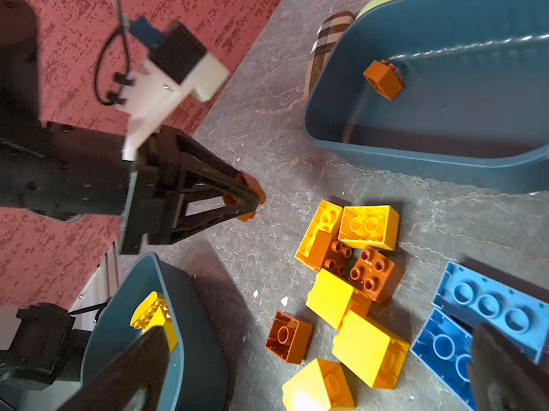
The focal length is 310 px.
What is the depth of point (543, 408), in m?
0.06
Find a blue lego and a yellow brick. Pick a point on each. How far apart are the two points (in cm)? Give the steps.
Blue lego: at (473, 297), depth ≈ 20.4 cm
Yellow brick: at (370, 349), depth ≈ 21.0 cm
Difference across the image ≈ 7.6 cm
Depth difference = 21.0 - 20.4 = 0.6 cm
Total distance = sqrt(difference across the image^2 + depth difference^2) = sqrt(7.6^2 + 0.6^2) = 7.6 cm
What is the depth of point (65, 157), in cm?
19.8
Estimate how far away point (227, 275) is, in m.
0.40
